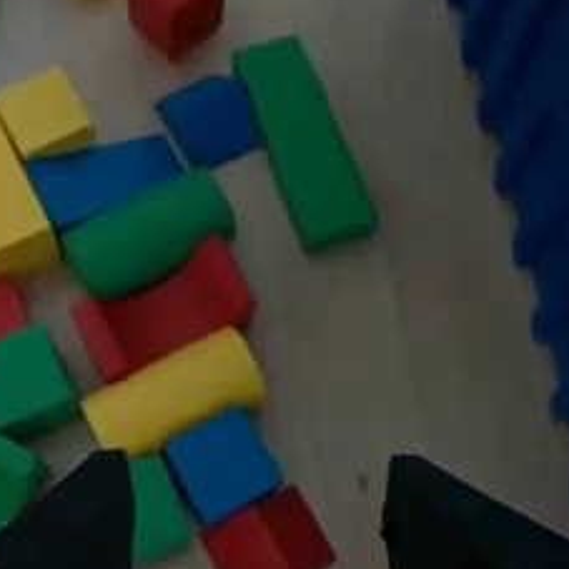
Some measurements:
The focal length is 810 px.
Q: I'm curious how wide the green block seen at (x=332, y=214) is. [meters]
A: 0.029 meters
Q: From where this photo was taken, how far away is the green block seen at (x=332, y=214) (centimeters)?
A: 31.1 centimeters
